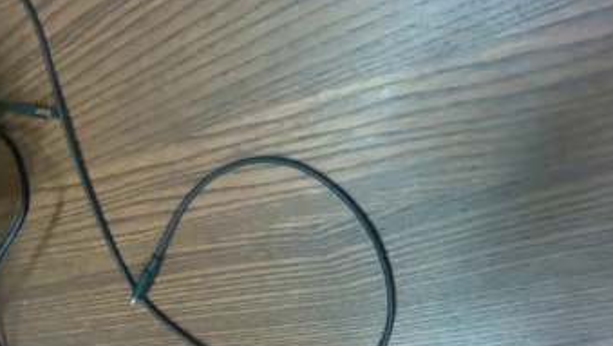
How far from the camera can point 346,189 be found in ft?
1.120

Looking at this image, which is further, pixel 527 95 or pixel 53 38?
pixel 53 38

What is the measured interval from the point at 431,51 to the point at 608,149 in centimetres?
9.6

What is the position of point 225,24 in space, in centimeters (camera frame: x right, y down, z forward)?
(-4.8, -8.6, 34.1)

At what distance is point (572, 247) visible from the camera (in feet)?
1.028

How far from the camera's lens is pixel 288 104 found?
34.0 cm

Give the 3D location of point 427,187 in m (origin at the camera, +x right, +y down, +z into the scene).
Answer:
(0.064, 0.008, 0.328)

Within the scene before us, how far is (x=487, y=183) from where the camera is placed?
1.045ft

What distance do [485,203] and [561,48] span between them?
0.084 m

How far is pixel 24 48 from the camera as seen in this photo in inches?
15.18

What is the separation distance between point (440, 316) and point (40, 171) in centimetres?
28.6

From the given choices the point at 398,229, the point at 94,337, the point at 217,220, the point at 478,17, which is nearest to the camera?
the point at 478,17

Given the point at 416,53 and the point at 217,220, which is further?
the point at 217,220

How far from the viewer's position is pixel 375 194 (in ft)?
1.106

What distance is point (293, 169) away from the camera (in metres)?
0.348

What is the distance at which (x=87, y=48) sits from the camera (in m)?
0.371

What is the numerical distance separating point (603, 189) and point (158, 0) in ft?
0.862

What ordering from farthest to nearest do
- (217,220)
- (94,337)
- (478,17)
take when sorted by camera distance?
(94,337), (217,220), (478,17)

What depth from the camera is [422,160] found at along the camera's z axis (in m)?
0.325

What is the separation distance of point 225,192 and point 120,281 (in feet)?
0.366

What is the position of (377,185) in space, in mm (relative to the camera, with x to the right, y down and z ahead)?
(38, 7, 336)

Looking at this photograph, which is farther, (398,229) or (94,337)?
(94,337)

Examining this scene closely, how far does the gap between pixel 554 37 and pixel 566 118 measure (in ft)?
0.130
